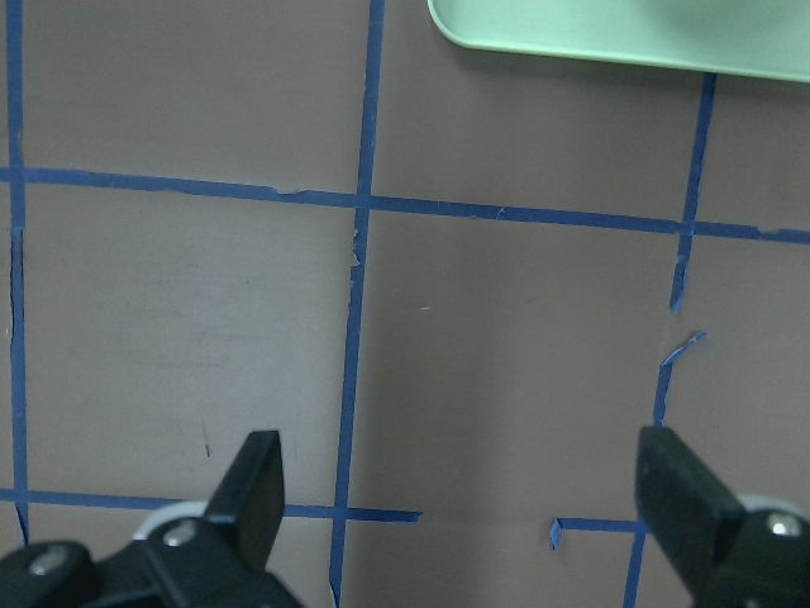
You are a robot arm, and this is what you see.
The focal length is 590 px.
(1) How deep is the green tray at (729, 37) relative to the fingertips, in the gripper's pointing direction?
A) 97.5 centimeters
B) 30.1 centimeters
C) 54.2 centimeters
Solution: B
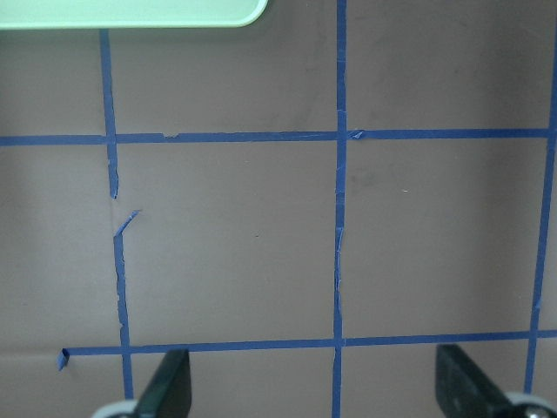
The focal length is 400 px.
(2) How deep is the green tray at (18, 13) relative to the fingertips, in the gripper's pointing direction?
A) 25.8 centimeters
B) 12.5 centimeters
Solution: A
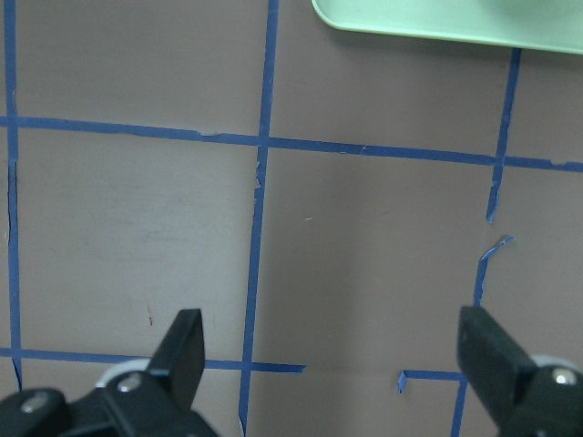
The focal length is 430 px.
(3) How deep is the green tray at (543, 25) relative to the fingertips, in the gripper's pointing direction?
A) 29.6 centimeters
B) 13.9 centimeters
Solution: A
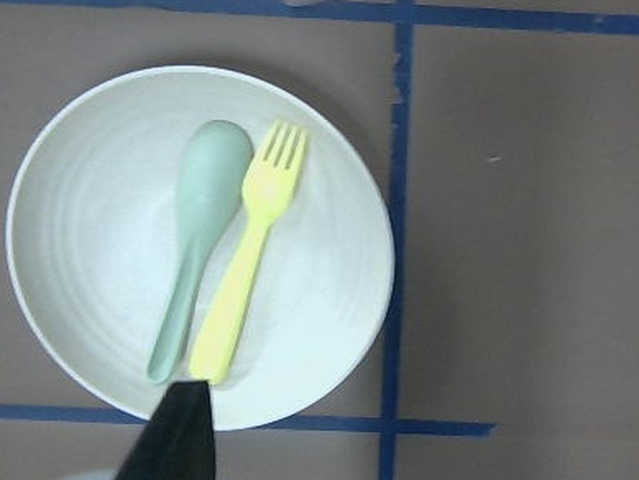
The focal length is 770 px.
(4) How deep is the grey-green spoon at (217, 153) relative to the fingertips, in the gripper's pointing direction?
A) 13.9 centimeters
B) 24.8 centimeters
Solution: B
